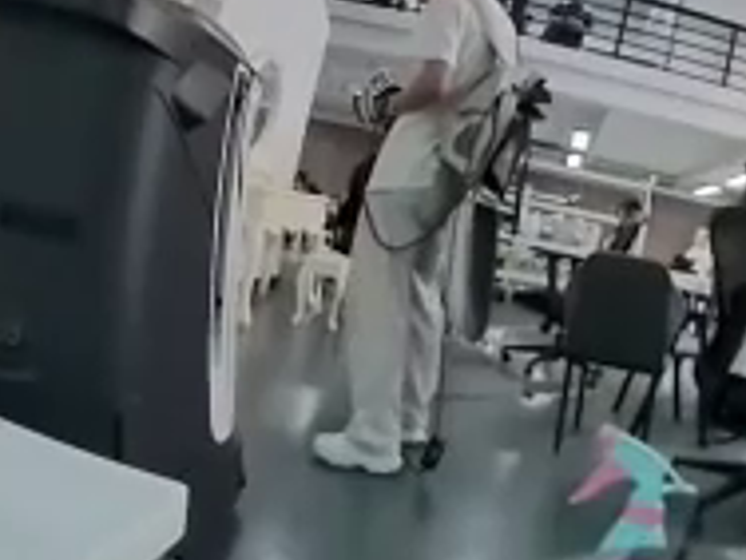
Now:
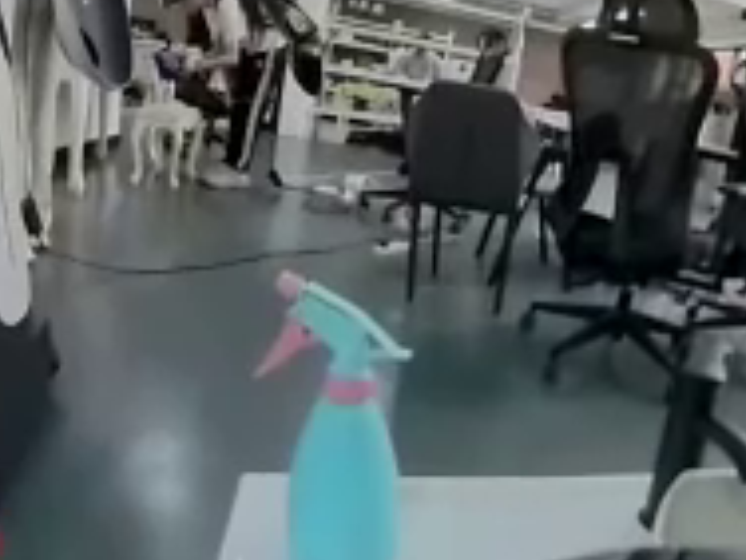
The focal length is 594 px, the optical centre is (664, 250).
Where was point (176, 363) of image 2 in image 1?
[346, 493]
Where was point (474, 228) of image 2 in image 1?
[610, 383]
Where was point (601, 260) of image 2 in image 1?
out of view
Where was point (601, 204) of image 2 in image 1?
out of view
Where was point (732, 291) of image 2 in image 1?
out of view
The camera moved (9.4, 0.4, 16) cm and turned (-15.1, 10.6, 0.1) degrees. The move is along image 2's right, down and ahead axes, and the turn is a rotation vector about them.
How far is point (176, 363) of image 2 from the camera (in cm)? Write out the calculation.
Match in image 1: (346, 493)
Lens distortion: too large to triangulate
Estimated depth ≈ 131.4 cm
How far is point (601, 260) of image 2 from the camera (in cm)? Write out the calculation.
Match in image 1: out of view, so can't triangulate
Estimated depth ≈ 173.9 cm
